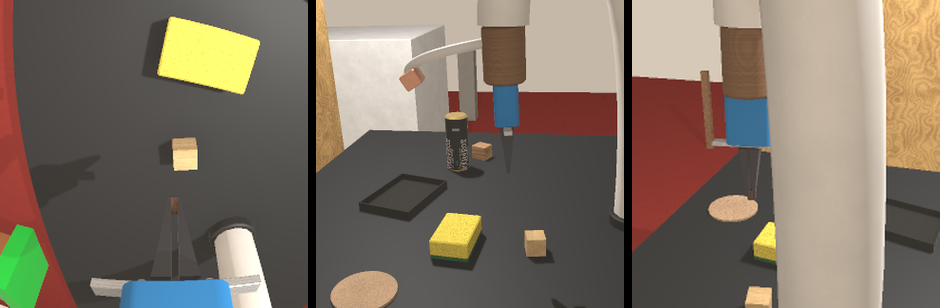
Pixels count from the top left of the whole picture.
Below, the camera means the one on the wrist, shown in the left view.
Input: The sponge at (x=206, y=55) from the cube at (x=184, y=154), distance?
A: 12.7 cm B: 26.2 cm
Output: A
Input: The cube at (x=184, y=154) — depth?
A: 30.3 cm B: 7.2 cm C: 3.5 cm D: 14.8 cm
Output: A
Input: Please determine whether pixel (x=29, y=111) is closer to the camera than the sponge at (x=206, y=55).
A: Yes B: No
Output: B
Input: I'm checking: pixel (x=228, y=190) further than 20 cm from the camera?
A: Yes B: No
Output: A
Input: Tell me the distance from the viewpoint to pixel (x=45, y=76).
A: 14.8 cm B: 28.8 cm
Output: B
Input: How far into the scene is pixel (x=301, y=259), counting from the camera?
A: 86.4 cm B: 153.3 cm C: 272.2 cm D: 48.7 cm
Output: D
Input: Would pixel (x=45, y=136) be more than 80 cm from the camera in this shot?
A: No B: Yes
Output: A
